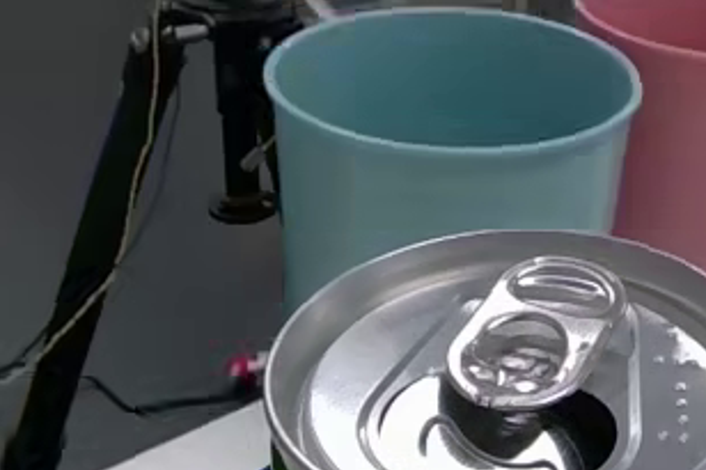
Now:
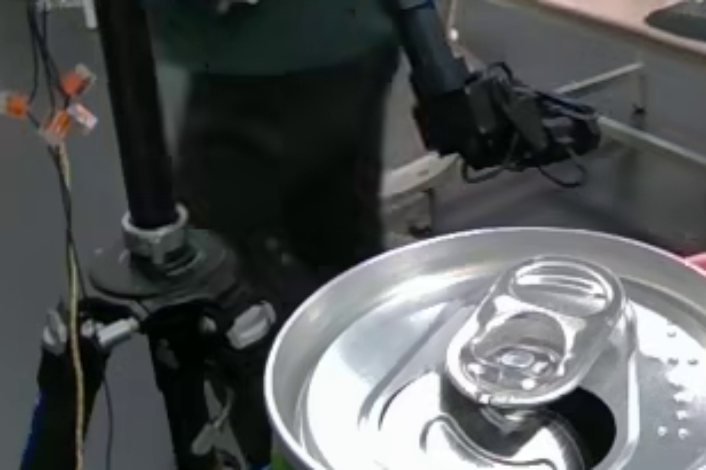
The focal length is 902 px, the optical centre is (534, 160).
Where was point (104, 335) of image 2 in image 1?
[180, 33]
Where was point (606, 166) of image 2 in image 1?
hidden
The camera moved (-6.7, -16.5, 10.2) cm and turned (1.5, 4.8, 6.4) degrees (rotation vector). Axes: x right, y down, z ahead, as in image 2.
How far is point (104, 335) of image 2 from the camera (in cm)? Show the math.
Match in image 1: (180, 33)
Lens distortion: small
With the camera's turn undone = (180, 33) rotated by (-1.5, -4.8, -6.4) degrees = (80, 99)
Disparity in y = 99 - 335 = -236 px
Pixels from centre = 99 - 160 = -61 px
Depth = (focal length * move down - pixels from centre * move ahead) / disparity = (902 * (-16.5) - (-61) * 10.2) / (-236) = (-14883 - (-622.2)) / (-236) = -14260.8 / (-236) = 60.4 cm
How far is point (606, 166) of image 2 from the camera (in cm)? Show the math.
Match in image 1: hidden, so can't triangulate
Estimated depth: about 307.3 cm
